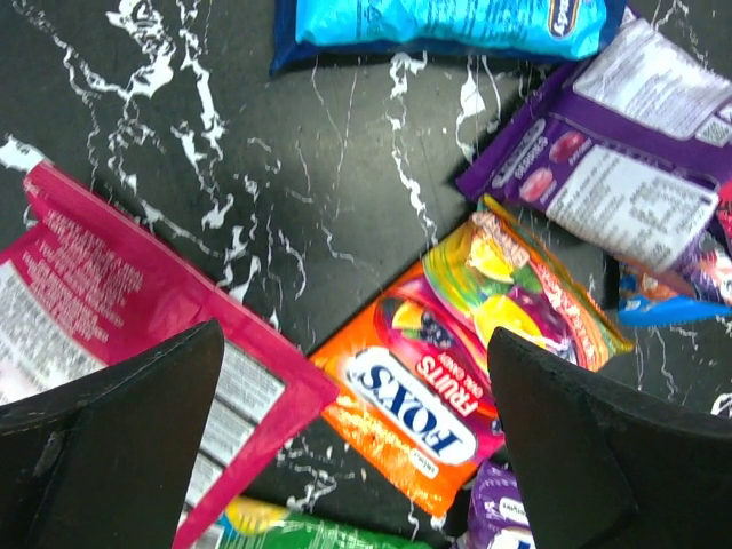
- distance from camera to the surface at (538, 427) (cm)?
- 10.5 centimetres
- If I'm looking through this camera, how far away is the surface at (461, 225) (cm)?
- 26.8 centimetres
- ok so the surface at (100, 498) and the surface at (287, 81), which one is further away from the camera in this shot
- The surface at (287, 81)
- If I drew a straight line from the surface at (100, 498) to the surface at (371, 106), how long would it be (cm)?
- 22.2 centimetres
- How far from the camera would you say the surface at (371, 106) is (cm)?
- 24.8 centimetres
- depth from camera for the surface at (575, 374)
Give it in cm.
- 9.7 centimetres
